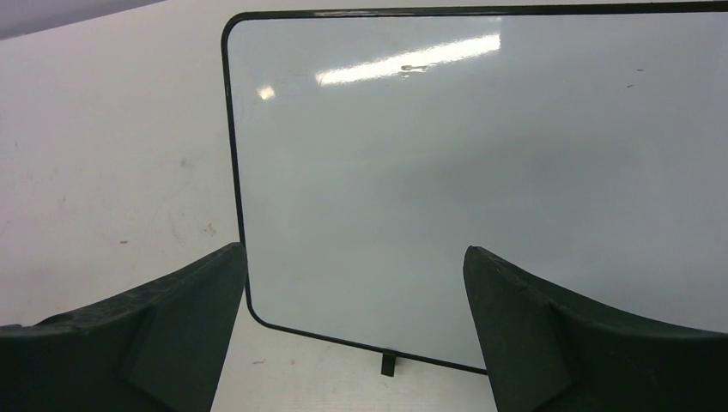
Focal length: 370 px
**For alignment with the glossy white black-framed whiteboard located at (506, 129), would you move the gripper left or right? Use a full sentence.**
To grasp the glossy white black-framed whiteboard, the jaws have to slide right.

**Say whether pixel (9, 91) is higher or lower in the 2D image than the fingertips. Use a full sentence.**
In the 2D image, pixel (9, 91) appears higher than the fingertips.

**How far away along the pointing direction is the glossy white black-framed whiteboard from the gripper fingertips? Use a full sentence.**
The fingertips would draw even with the glossy white black-framed whiteboard after a forward move of 5.2 in.

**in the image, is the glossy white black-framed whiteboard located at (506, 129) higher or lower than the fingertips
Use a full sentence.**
The glossy white black-framed whiteboard located at (506, 129) is higher in the image.

